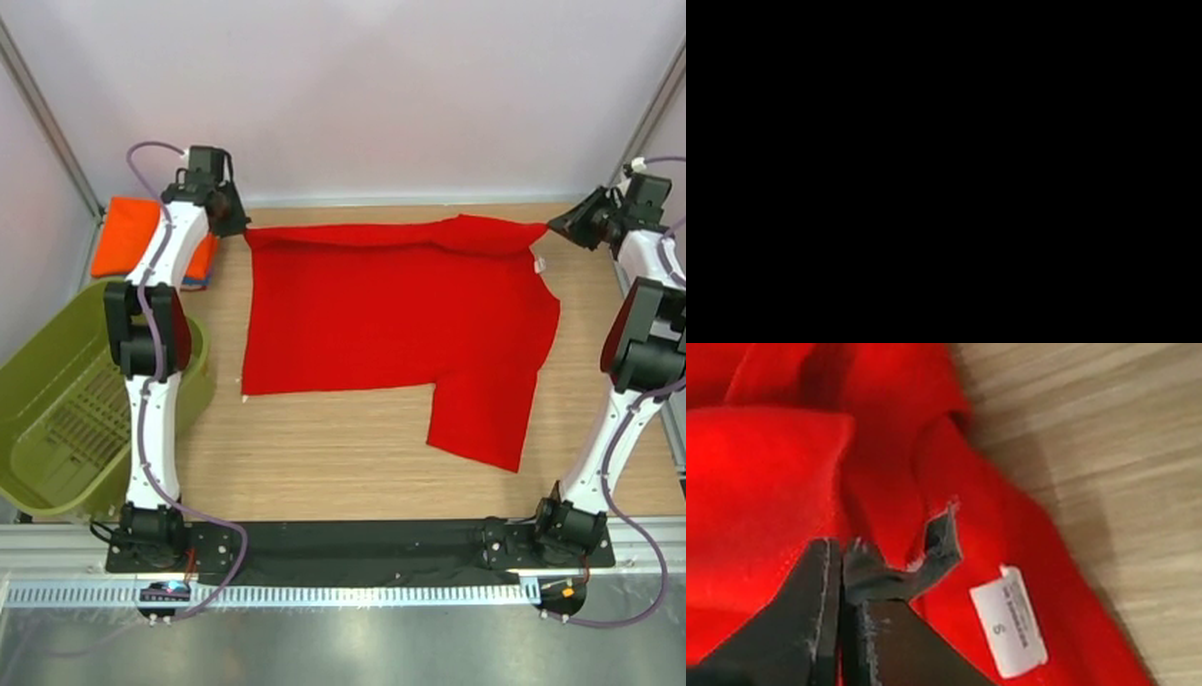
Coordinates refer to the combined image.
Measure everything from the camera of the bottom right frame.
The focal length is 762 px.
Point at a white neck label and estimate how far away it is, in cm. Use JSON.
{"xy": [1008, 622], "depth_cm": 20.1}
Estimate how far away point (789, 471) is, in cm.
25.0
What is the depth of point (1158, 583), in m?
0.218
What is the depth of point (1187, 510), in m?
0.210
